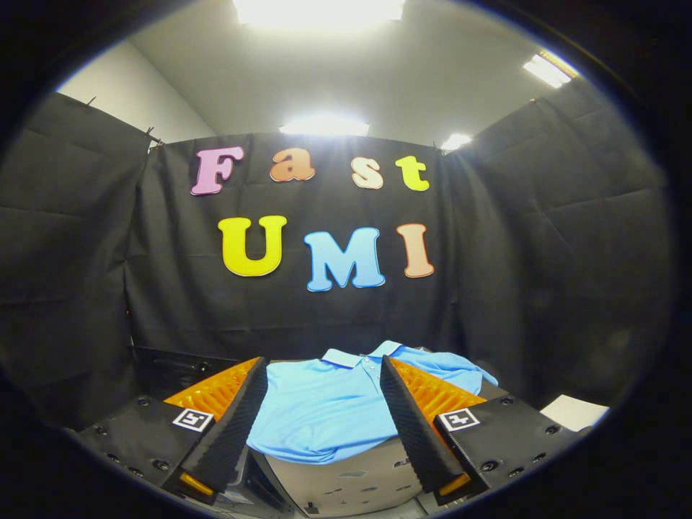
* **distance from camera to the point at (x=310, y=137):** 118.8 cm
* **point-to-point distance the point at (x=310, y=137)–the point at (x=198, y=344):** 136.7 cm
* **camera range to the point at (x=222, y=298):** 90.7 cm
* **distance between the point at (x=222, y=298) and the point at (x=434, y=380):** 99.6 cm
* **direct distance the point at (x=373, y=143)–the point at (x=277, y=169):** 60.7 cm
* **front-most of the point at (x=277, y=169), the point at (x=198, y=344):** the point at (x=198, y=344)
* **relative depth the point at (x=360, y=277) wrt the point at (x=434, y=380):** 95.3 cm
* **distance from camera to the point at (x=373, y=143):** 126.8 cm
